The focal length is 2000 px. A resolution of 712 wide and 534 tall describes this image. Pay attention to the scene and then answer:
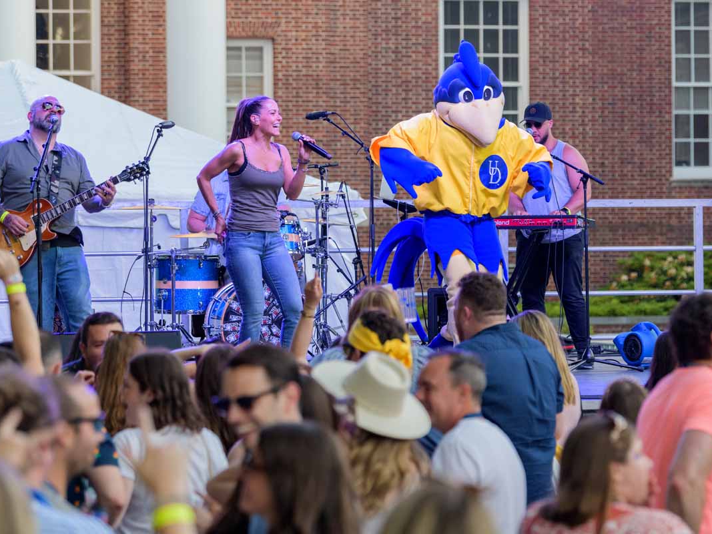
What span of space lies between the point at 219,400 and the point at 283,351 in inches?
9.4

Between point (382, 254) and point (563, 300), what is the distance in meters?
1.93

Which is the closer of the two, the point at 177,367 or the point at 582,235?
the point at 177,367

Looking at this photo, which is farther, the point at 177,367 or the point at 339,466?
the point at 177,367

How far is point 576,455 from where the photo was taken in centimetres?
460

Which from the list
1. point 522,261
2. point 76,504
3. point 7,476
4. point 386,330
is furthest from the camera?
point 522,261

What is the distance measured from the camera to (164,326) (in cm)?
1719

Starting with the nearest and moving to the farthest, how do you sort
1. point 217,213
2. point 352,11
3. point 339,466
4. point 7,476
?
point 7,476 < point 339,466 < point 217,213 < point 352,11

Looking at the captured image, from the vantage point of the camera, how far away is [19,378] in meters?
3.91

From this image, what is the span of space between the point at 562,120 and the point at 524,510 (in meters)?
25.9

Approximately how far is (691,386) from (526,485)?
5.49 ft

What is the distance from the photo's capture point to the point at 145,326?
53.2 ft

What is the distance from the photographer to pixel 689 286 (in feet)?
99.4

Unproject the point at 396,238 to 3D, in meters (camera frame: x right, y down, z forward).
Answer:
(0.29, -0.20, 14.14)

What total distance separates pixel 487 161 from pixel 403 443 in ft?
26.7

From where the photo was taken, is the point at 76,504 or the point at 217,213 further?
the point at 217,213

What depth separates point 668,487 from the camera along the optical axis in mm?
5512

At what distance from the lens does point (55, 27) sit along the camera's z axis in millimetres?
31105

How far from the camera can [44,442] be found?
387cm

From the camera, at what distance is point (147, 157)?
14.2 metres

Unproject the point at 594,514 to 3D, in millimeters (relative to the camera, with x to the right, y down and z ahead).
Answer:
(533, 551, 4466)

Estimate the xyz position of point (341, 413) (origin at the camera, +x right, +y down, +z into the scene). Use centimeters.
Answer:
(-4, 41, 557)

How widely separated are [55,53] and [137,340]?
24445mm
